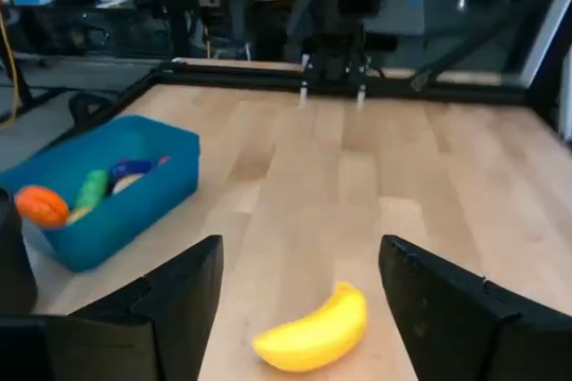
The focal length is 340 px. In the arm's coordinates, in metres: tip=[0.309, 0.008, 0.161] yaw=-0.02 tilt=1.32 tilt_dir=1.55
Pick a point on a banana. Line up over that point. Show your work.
Banana: pixel (314, 330)
Going straight down, the gripper lands: below the image
Offset right in the image ≈ 0.020 m
Offset up in the image ≈ 0.063 m
Image right, in the arm's axes = (cos(yaw), sin(yaw)) = (cos(-0.02), sin(-0.02)) = (1.000, -0.020)
Image up, in the arm's axes = (-sin(yaw), cos(yaw)) = (0.020, 1.000)
Move = offset right · image right + offset up · image up = 0.020 · (1.000, -0.020) + 0.063 · (0.020, 1.000) = (0.021, 0.063) m
New position = tip + move = (0.309, 0.008) + (0.021, 0.063) = (0.330, 0.071) m
Length of the move = √(0.021² + 0.063²) = 0.066 m
Lined up to begin with (within 0.02 m)? 0.066 ≥ 0.02, so no
